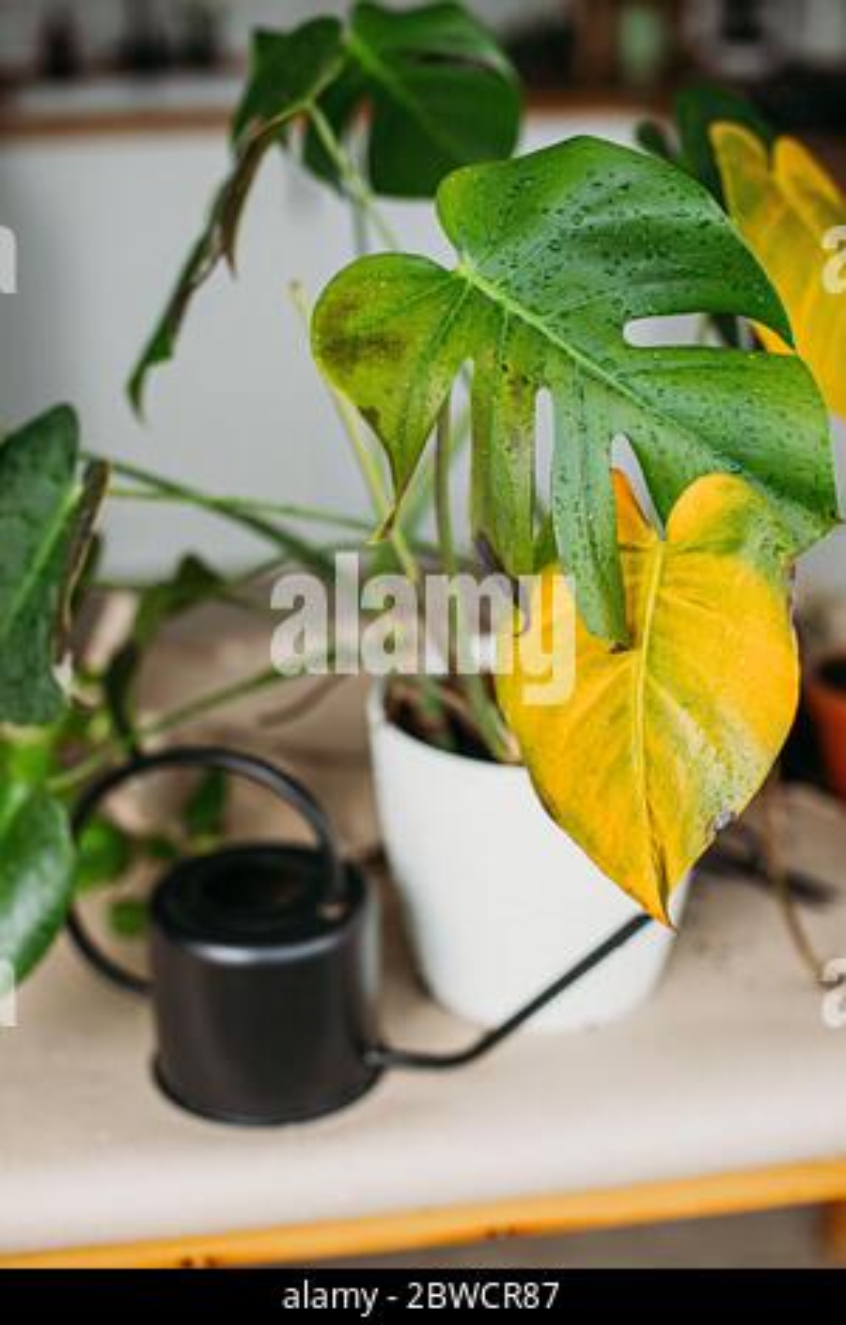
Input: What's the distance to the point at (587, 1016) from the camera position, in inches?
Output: 54.5 in
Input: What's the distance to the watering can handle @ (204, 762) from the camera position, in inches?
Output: 52.4 in
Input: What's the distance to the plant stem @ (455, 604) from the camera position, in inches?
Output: 49.7 in
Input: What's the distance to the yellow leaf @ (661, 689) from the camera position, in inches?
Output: 43.8 in
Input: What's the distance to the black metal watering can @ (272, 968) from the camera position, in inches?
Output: 50.5 in
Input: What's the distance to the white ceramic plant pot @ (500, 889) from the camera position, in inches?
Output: 52.8 in
